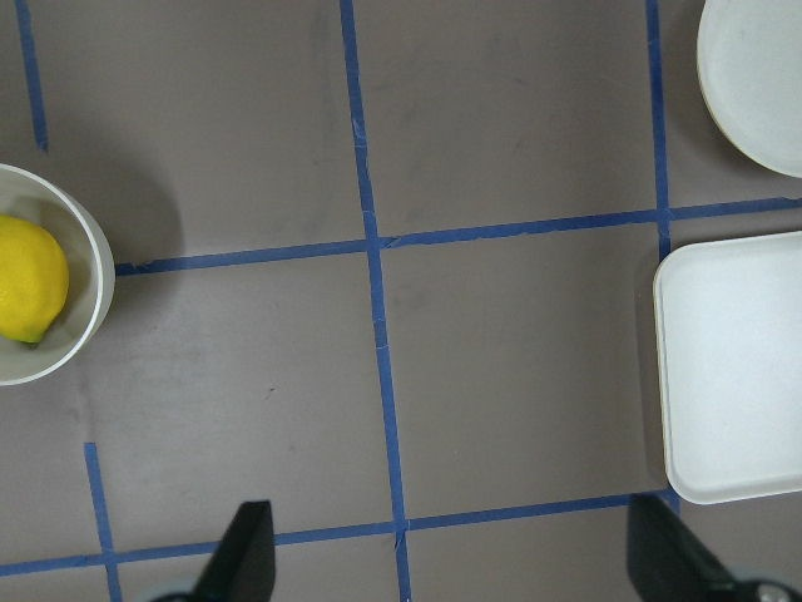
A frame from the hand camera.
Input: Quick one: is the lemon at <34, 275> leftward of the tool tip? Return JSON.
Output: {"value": true}
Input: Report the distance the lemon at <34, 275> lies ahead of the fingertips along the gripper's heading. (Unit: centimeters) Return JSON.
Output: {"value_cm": 25.6}
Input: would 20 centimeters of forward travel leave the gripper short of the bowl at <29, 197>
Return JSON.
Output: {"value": true}
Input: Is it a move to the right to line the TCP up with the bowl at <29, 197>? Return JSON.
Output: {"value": false}
